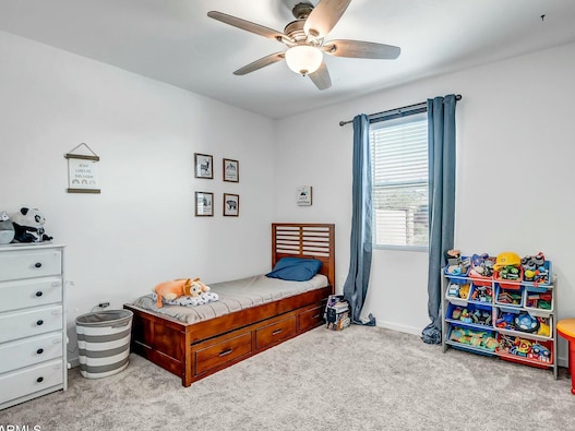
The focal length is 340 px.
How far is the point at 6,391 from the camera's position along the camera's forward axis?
2295 mm

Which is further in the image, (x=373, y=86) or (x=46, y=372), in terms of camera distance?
(x=373, y=86)

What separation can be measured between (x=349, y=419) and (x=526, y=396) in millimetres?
1246

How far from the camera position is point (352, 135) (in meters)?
3.93

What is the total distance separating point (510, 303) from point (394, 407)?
132cm

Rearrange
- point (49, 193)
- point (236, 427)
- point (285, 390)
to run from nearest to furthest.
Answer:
point (236, 427), point (285, 390), point (49, 193)

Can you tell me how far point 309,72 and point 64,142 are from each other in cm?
216

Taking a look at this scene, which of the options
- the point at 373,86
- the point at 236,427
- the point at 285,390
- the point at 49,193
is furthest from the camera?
the point at 373,86

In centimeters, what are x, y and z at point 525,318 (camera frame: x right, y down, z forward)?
(193, 83, 258)

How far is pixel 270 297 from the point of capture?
3251mm

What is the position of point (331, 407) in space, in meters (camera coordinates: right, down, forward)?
(0.29, 1.25, 2.17)

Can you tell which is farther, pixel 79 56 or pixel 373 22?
pixel 79 56

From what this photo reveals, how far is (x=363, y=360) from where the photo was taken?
2850 mm

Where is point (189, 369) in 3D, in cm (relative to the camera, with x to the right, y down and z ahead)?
(-72, 114, 255)

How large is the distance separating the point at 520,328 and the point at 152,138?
3759 millimetres

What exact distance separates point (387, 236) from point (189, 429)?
2.60 m

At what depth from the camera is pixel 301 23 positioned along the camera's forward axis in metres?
2.07

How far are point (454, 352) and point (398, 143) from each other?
85.0 inches

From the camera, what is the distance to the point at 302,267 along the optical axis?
157 inches

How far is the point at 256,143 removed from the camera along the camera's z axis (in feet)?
15.0

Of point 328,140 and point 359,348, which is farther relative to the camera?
point 328,140

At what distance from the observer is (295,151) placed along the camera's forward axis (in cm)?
454

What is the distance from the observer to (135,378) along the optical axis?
2.69 m
